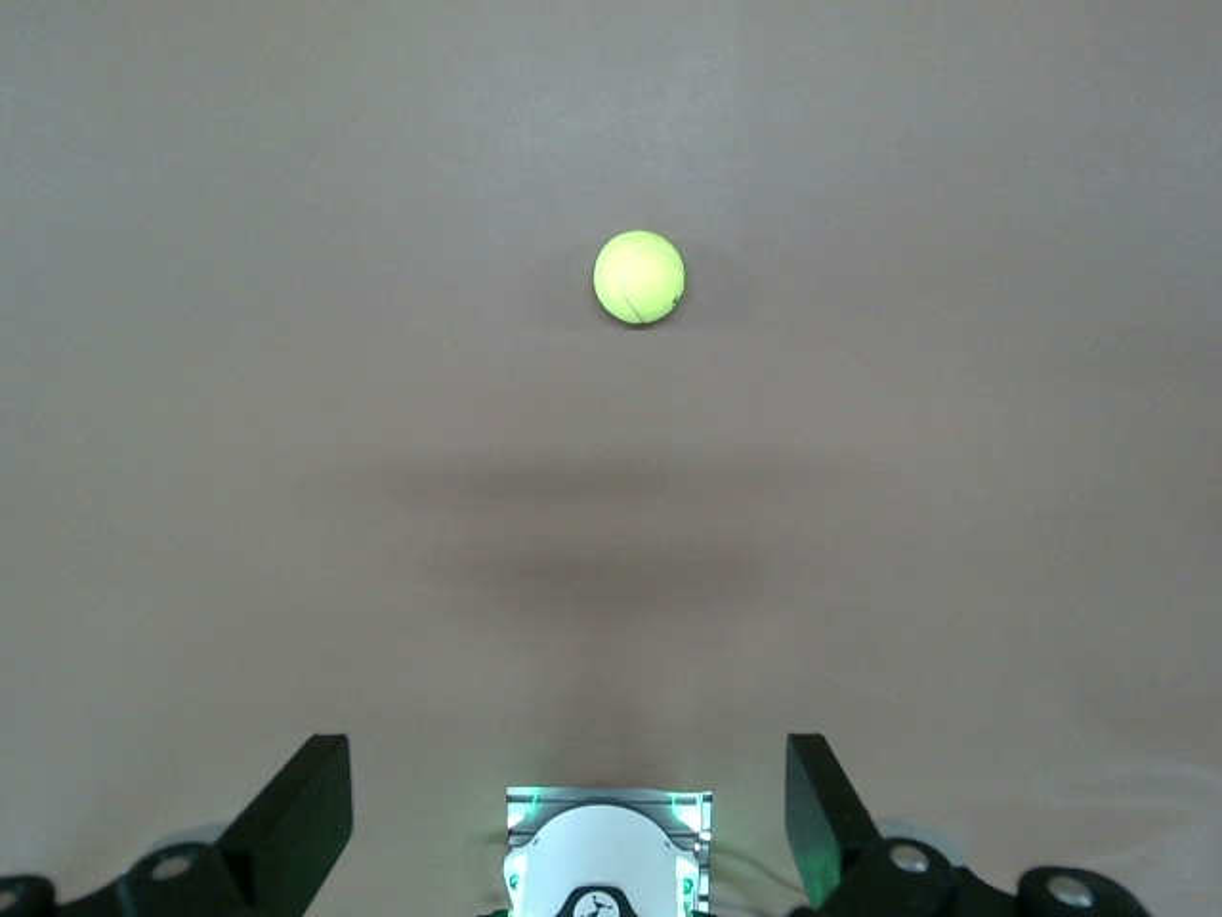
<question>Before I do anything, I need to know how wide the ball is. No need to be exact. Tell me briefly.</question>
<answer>Side to side, the width of the ball is about 6 cm.</answer>
